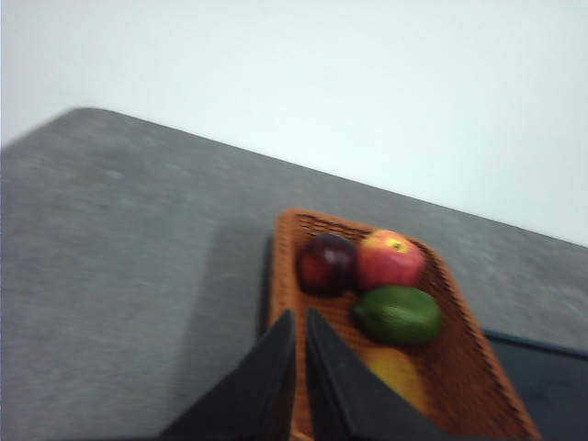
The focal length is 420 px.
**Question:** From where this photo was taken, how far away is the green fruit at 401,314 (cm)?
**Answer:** about 37.7 centimeters

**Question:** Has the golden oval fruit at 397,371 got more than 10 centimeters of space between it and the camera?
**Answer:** yes

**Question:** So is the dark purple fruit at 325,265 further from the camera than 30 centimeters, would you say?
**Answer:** yes

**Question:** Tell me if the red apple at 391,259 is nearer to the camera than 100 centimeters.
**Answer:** yes

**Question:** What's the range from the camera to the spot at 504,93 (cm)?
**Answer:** about 71.0 centimeters

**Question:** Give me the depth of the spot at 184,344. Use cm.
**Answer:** about 33.9 centimeters

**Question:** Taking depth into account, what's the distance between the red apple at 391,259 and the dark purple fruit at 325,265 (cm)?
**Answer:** about 6.8 centimeters

